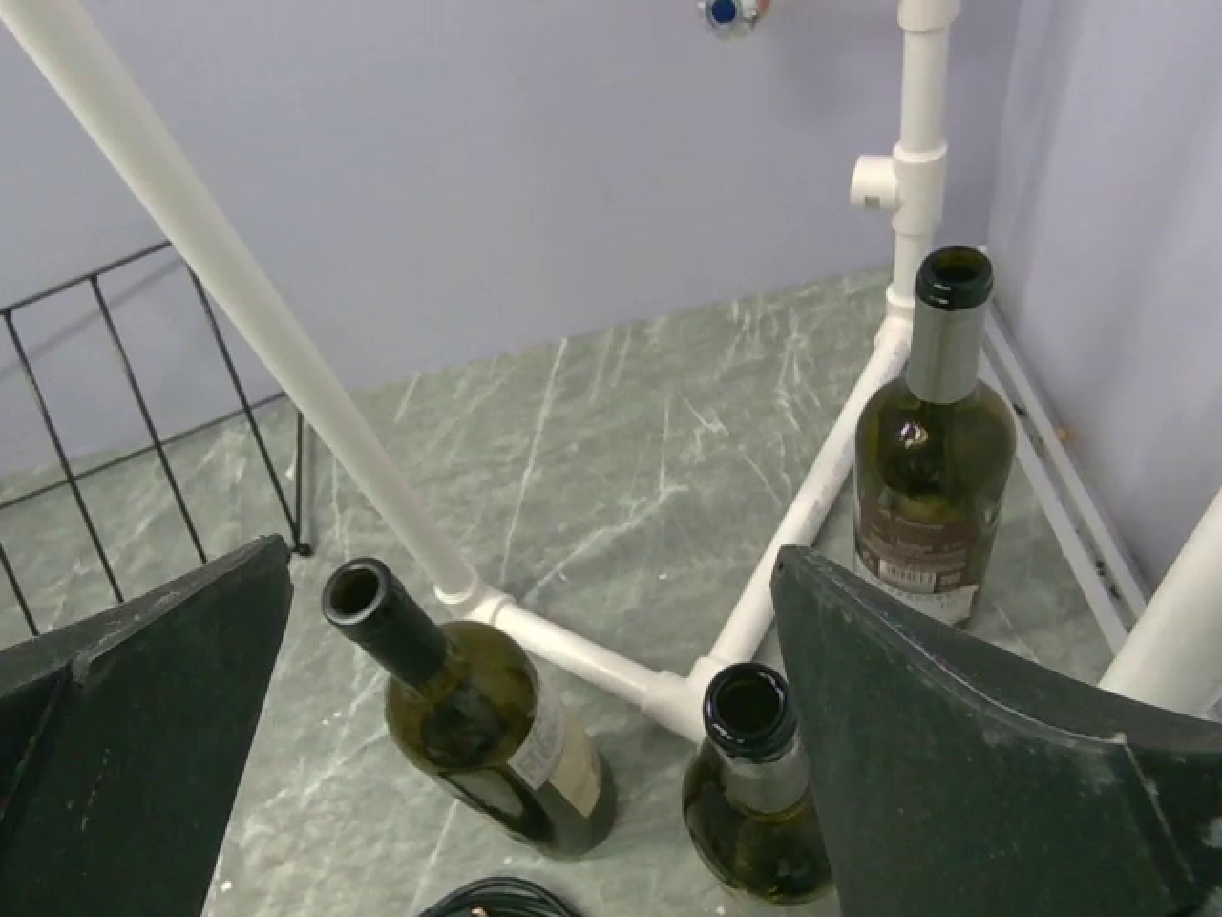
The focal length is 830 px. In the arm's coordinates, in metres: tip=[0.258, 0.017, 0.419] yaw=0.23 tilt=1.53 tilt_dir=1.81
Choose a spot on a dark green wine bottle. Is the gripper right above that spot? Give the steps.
Dark green wine bottle: pixel (749, 803)
Spot straight below the gripper: (709, 837)
Gap right in the picture: about 0.018 m
Gap up in the picture: about 0.004 m
Picture right, in the arm's axes = (cos(yaw), sin(yaw)) = (cos(0.23), sin(0.23)) = (0.974, 0.228)
Picture up, in the arm's axes = (-sin(yaw), cos(yaw)) = (-0.228, 0.974)
Move = gap right * picture right + gap up * picture up = 0.018 * (0.974, 0.228) + 0.004 * (-0.228, 0.974) = (0.017, 0.008) m
New position = tip + move = (0.258, 0.017) + (0.017, 0.008) = (0.275, 0.025) m
Distance to move = sqrt(0.017^2 + 0.008^2) = 0.019 m
Lined up (within 0.02 m)? 0.019 < 0.02, so yes
